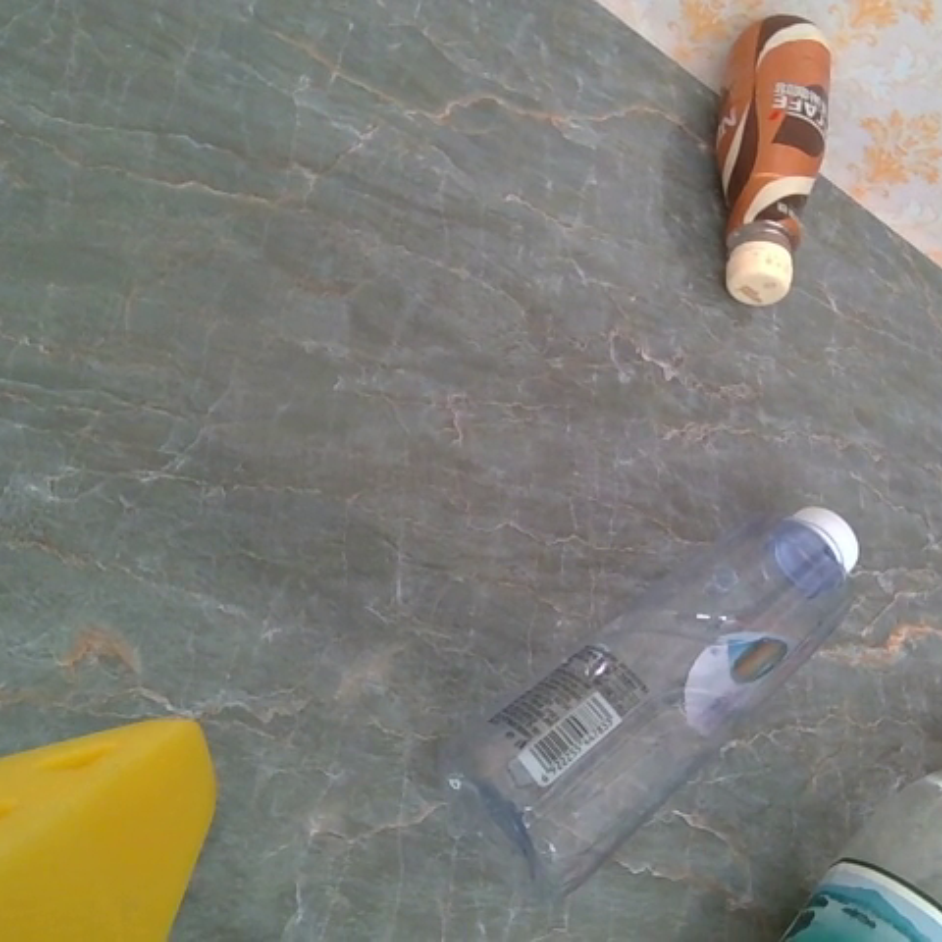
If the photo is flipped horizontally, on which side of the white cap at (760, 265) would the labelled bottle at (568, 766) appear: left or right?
Right

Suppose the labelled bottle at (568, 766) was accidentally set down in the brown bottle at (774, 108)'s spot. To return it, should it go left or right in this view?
Left

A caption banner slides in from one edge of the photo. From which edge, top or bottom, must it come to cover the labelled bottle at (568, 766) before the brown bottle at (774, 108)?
Bottom

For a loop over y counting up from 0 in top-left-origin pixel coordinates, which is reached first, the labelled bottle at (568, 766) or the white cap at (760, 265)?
The white cap

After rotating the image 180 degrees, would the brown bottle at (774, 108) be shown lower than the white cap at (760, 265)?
Yes

